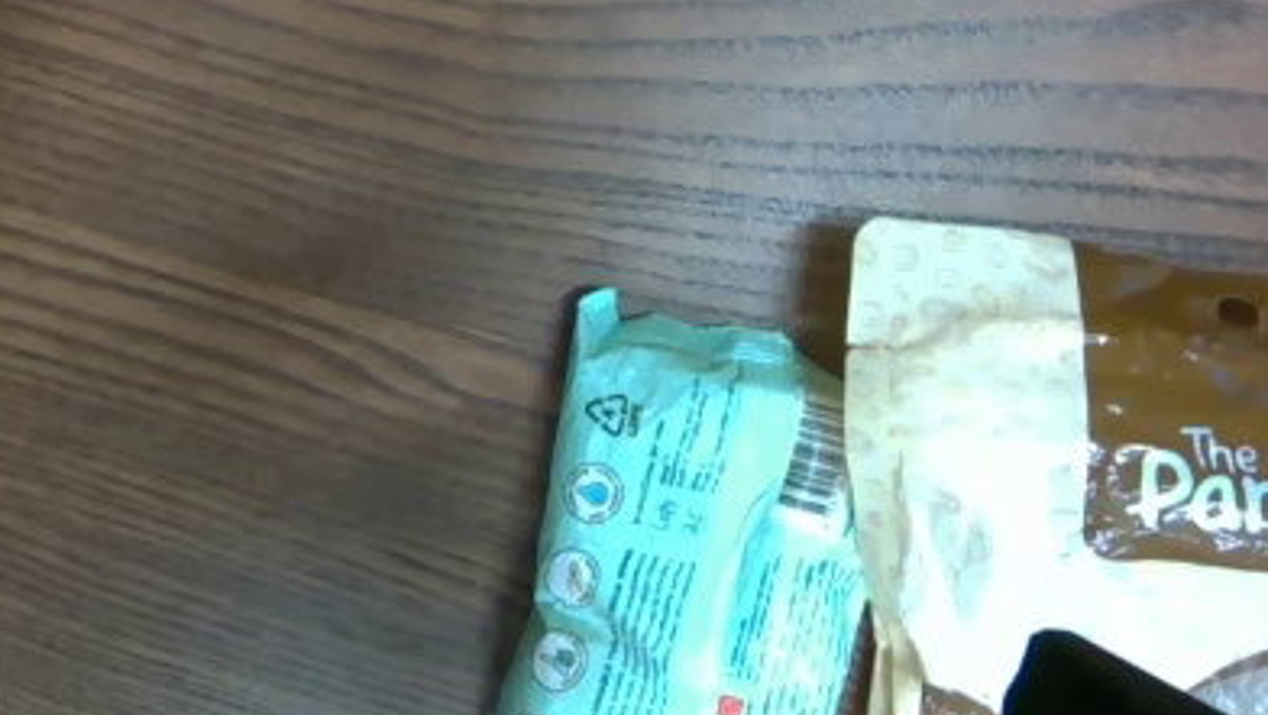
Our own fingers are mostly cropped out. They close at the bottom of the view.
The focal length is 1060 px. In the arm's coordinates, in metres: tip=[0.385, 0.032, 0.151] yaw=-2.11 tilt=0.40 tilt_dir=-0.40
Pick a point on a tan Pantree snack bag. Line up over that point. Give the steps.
Tan Pantree snack bag: at (1182, 454)
Spot straight below the gripper: (513, 414)
Error right in the image ≈ 0.125 m
Error up in the image ≈ 0.002 m
Image right, in the arm's axes = (cos(yaw), sin(yaw)) = (cos(-2.11), sin(-2.11)) = (-0.513, -0.858)
Image up, in the arm's axes = (-sin(yaw), cos(yaw)) = (0.858, -0.513)
Move = error right · image right + error up · image up = 0.125 · (-0.513, -0.858) + 0.002 · (0.858, -0.513) = (-0.062, -0.108) m
Goal = tip + move = (0.385, 0.032) + (-0.062, -0.108) = (0.323, -0.076) m
Length of the move = √((-0.062)² + (-0.108)²) = 0.125 m
Lined up before moving (within 0.02 m)? 0.125 ≥ 0.02, so no
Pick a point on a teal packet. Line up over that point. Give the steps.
Teal packet: at (680, 668)
Spot straight below the gripper: (513, 414)
Error right in the image ≈ 0.037 m
Error up in the image ≈ -0.050 m
Image right, in the arm's axes = (cos(yaw), sin(yaw)) = (cos(-2.11), sin(-2.11)) = (-0.513, -0.858)
Image up, in the arm's axes = (-sin(yaw), cos(yaw)) = (0.858, -0.513)
Move = error right · image right + error up · image up = 0.037 · (-0.513, -0.858) + (-0.050) · (0.858, -0.513) = (-0.062, -0.006) m
Goal = tip + move = (0.385, 0.032) + (-0.062, -0.006) = (0.323, 0.026) m
Length of the move = √((-0.062)² + (-0.006)²) = 0.062 m
Lined up before moving (within 0.02 m)? 0.062 ≥ 0.02, so no
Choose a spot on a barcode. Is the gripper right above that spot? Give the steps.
Barcode: at (810, 496)
Spot straight below the gripper: (513, 414)
Error right in the image ≈ 0.065 m
Error up in the image ≈ -0.013 m
Image right, in the arm's axes = (cos(yaw), sin(yaw)) = (cos(-2.11), sin(-2.11)) = (-0.513, -0.858)
Image up, in the arm's axes = (-sin(yaw), cos(yaw)) = (0.858, -0.513)
Move = error right · image right + error up · image up = 0.065 · (-0.513, -0.858) + (-0.013) · (0.858, -0.513) = (-0.044, -0.049) m
Goal = tip + move = (0.385, 0.032) + (-0.044, -0.049) = (0.341, -0.017) m
Length of the move = √((-0.044)² + (-0.049)²) = 0.066 m
Lined up (within 0.02 m)? 0.066 ≥ 0.02, so no
